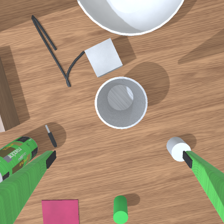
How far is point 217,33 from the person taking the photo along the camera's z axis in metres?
0.362

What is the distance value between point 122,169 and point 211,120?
0.729 feet

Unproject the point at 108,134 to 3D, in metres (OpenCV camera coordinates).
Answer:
(-0.006, 0.049, 0.406)

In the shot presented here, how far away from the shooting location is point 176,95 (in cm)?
38.6

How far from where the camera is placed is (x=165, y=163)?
0.414 meters

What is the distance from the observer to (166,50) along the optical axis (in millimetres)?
371

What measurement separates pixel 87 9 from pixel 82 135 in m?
0.242

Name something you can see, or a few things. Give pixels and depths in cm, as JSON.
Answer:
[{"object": "cylinder", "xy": [177, 148], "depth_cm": 36.7}, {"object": "block", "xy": [103, 57], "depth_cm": 32.9}, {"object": "plug", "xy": [51, 137], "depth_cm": 40.3}, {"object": "can", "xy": [1, 165], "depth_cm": 29.6}, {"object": "cup", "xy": [121, 102], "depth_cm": 38.9}]

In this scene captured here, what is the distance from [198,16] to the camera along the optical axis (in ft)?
1.173

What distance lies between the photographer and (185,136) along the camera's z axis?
15.82 inches

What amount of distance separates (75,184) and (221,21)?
1.518 ft

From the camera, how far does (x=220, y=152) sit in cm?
40.6

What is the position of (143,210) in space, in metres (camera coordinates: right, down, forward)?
(0.074, 0.232, 0.437)

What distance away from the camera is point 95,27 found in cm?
36.8

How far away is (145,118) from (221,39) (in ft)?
0.725
